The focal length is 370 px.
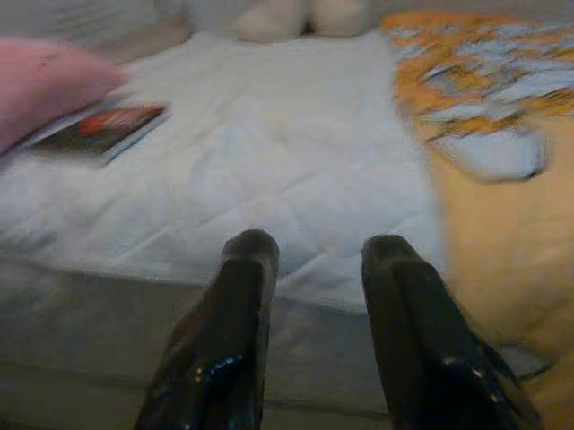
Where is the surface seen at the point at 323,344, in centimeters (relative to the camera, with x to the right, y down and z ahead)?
(3.9, 14.5, 42.5)

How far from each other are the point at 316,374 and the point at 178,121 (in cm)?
46.2

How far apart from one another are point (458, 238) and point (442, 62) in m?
0.588

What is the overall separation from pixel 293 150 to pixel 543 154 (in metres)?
0.300

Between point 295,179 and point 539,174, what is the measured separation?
271mm

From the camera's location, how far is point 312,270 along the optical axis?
1.272 ft

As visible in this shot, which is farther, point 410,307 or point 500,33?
point 500,33

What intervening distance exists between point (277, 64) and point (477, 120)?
580 mm

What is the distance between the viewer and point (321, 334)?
415 millimetres

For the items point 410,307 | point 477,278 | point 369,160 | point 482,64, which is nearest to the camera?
point 410,307

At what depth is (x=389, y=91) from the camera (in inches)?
27.49

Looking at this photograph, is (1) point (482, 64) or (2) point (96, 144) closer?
(2) point (96, 144)

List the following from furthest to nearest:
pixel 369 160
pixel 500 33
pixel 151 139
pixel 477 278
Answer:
1. pixel 500 33
2. pixel 151 139
3. pixel 369 160
4. pixel 477 278

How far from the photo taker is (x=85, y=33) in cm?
97.6

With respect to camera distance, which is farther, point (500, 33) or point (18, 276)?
point (500, 33)

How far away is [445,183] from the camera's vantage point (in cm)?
41.7

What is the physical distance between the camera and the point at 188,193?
1.470ft

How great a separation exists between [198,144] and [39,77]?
31.9 cm

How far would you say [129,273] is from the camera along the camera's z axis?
1.388ft

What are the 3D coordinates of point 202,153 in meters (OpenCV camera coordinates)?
(-0.118, -0.088, 0.499)

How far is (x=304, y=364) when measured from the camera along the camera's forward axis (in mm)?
452

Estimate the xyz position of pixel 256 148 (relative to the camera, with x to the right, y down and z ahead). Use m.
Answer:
(-0.044, -0.096, 0.501)

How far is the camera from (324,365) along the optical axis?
447 millimetres
